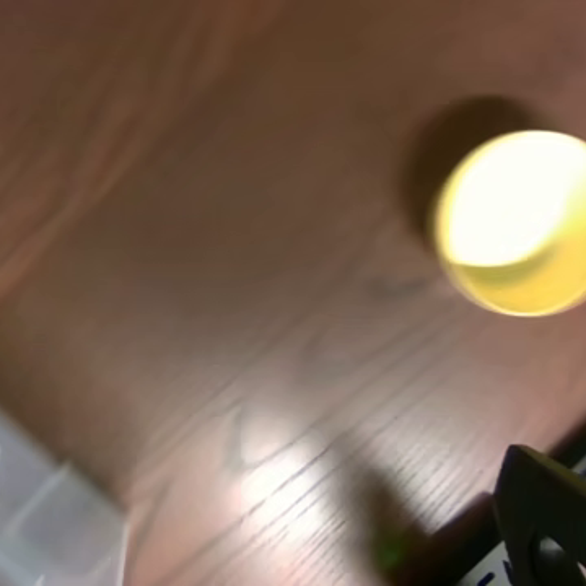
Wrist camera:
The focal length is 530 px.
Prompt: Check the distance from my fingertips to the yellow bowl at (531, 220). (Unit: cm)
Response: about 36.7 centimetres

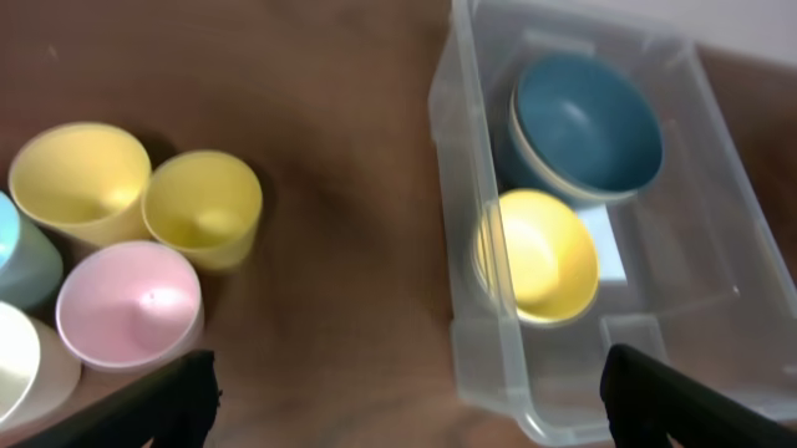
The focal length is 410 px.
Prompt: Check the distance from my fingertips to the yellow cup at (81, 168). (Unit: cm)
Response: about 31.6 centimetres

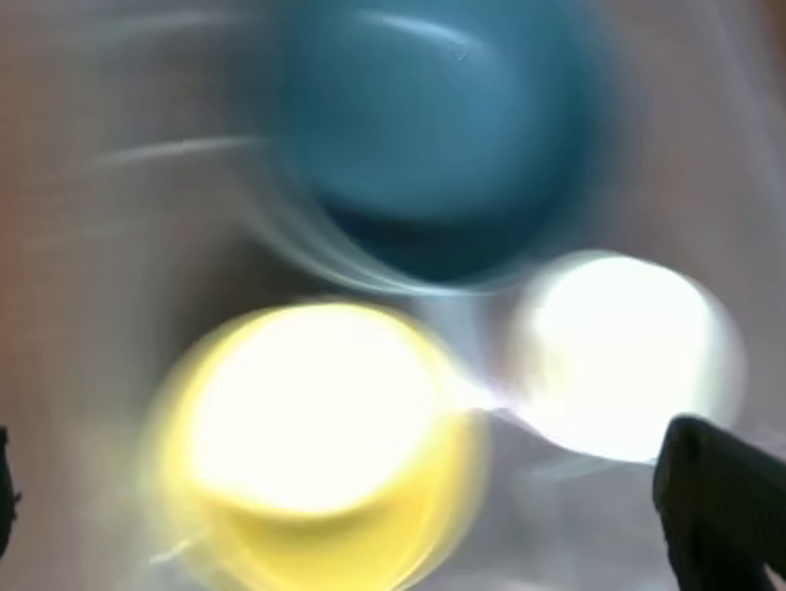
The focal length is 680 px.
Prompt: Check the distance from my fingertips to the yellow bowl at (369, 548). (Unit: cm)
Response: about 22.5 centimetres

